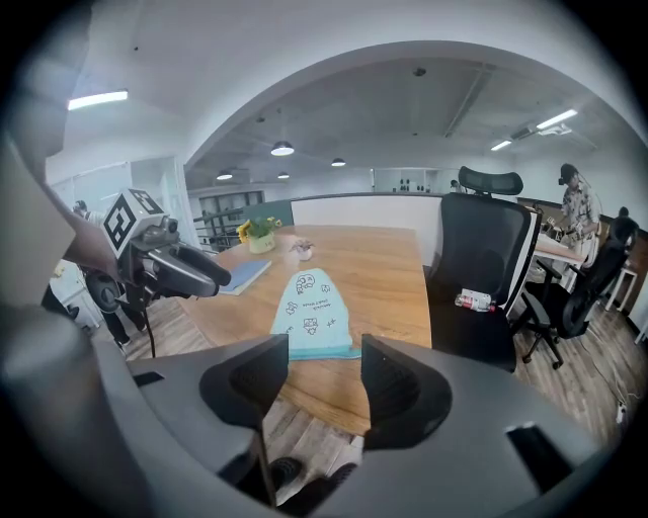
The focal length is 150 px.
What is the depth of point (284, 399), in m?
0.157
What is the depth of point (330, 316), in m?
0.252
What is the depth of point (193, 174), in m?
3.488
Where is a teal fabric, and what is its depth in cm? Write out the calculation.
Pixel: (311, 312)
Endpoints: (271, 332), (346, 309)
Span in pixels = sqrt((346 - 271)**2 + (332 - 309)**2) = 78 px
Real span ~ 13.4 cm
Distance from the camera = focal length * real span / span in pixels = 150 * 13.4 / 78 = 25.8 cm
